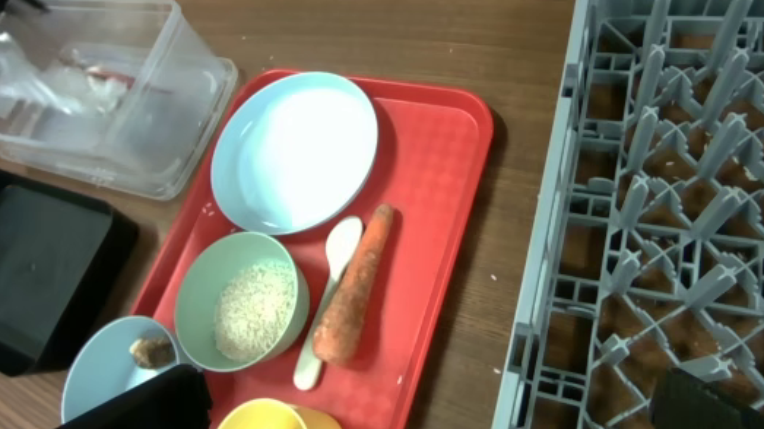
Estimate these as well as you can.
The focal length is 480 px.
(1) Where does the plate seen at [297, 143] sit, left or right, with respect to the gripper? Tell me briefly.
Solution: Left, that's it.
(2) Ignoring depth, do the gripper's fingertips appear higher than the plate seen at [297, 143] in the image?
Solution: No.
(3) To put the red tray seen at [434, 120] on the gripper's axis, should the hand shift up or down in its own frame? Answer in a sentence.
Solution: Move the gripper down.
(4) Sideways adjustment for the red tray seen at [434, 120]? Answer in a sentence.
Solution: My estimate is 0.4 cm right.
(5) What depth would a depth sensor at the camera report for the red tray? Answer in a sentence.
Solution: I'd say 46.7 cm.
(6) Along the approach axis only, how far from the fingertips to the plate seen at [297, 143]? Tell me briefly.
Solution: 41.2 cm.
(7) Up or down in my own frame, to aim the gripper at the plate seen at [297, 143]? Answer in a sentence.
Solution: Move the gripper down.
